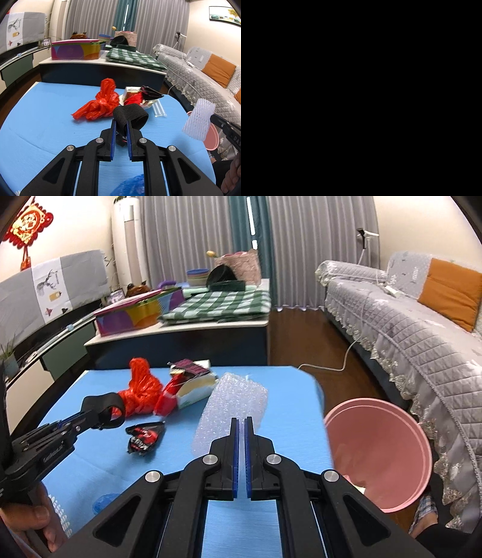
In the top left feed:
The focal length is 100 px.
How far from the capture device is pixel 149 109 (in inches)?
12.39

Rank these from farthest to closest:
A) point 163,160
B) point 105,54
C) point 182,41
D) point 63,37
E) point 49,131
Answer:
point 182,41
point 63,37
point 105,54
point 49,131
point 163,160

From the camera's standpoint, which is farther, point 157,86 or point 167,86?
point 167,86

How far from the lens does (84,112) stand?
0.23 meters

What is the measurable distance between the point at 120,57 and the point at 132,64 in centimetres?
5.8

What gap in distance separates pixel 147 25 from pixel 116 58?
203.4 centimetres

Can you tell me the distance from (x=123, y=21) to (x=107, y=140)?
2.22 meters

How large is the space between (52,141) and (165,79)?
1.44 metres

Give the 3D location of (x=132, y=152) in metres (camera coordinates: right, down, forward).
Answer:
(0.009, 0.042, 0.064)

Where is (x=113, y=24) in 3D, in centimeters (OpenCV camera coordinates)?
(-16.0, -157.7, 160.0)

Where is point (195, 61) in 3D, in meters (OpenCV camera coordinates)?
(1.371, -0.665, 1.247)

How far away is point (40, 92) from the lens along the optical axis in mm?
291

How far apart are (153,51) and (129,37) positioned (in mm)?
1068

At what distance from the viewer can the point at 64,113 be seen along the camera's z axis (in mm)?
240

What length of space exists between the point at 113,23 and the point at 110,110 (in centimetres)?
211.1

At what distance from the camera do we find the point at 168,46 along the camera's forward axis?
187.4 centimetres

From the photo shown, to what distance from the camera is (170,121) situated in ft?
0.91

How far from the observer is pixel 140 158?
0.204 feet

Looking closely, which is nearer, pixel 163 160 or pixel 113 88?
pixel 163 160

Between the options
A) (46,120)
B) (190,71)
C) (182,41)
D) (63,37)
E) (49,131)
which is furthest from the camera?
(182,41)

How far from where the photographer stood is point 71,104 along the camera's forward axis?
276mm

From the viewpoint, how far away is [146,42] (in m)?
1.85

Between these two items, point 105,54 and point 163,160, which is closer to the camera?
point 163,160
